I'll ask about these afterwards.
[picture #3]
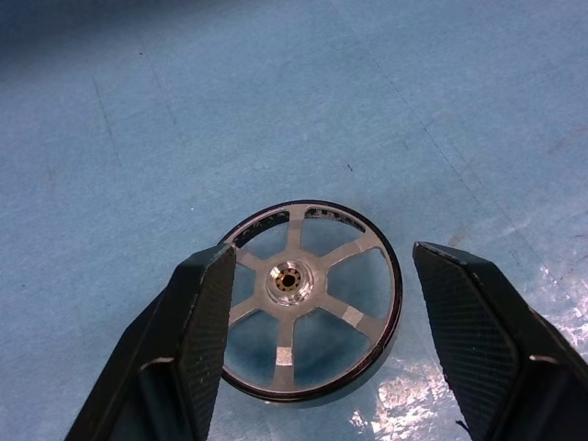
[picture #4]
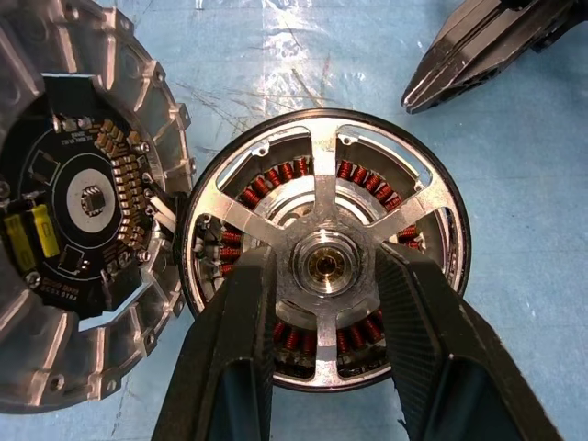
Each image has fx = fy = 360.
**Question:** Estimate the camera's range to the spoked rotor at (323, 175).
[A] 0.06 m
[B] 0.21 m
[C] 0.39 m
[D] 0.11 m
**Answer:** [D] 0.11 m

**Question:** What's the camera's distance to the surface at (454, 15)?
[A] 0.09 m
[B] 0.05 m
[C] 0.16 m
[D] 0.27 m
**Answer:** [C] 0.16 m

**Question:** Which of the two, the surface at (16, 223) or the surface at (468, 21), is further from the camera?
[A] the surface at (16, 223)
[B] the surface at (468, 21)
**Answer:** [B] the surface at (468, 21)

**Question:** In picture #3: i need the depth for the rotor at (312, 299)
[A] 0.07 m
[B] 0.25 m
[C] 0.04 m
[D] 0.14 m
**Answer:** [D] 0.14 m

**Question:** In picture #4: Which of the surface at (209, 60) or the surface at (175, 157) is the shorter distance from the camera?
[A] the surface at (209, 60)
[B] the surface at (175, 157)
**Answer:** [B] the surface at (175, 157)

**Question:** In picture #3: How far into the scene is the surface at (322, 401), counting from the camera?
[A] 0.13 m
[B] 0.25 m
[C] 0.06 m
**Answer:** [A] 0.13 m

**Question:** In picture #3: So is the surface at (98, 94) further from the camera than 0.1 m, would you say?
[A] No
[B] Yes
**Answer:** [B] Yes

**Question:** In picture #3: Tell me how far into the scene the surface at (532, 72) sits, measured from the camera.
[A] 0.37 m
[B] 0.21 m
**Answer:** [B] 0.21 m

